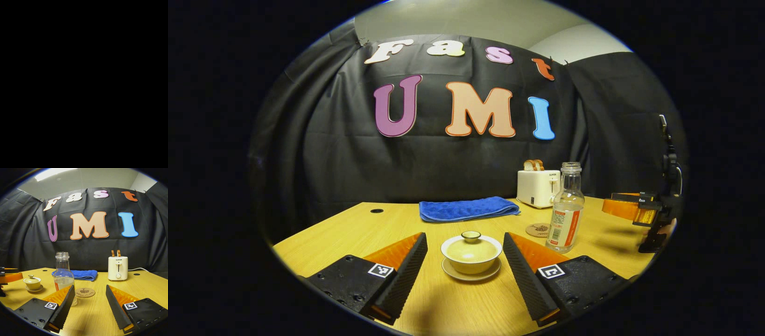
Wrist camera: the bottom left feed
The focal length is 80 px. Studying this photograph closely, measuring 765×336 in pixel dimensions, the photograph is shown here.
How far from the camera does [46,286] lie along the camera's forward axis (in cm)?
32.0

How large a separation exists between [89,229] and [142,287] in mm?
674

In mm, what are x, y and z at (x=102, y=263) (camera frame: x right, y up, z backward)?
(170, -117, -653)

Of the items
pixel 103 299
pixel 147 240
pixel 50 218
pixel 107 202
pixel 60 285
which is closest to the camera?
pixel 60 285

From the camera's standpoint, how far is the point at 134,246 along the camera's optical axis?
540mm

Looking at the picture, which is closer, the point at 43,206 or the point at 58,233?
the point at 58,233

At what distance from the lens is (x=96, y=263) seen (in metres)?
0.670

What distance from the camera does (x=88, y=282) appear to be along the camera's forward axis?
40.7cm

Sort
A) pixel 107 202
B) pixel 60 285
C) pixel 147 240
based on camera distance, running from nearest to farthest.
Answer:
1. pixel 60 285
2. pixel 147 240
3. pixel 107 202

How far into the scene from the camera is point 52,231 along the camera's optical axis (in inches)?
32.48

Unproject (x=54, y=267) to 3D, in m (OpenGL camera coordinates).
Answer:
(-0.368, -0.213, -0.839)

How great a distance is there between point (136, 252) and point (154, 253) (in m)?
0.192

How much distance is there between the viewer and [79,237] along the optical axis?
0.722 metres

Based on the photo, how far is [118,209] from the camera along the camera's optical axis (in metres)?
0.587

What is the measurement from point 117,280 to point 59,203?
128.2 cm

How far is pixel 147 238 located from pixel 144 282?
463 mm

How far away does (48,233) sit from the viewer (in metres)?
0.858

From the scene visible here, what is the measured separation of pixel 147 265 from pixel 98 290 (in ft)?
1.836

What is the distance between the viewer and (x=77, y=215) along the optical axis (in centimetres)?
73.8

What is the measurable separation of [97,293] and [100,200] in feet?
3.231

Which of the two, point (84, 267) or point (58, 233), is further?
point (58, 233)

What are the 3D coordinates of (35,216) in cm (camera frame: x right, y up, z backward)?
(-91.2, 73.2, -99.6)

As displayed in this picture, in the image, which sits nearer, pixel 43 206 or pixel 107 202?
pixel 107 202
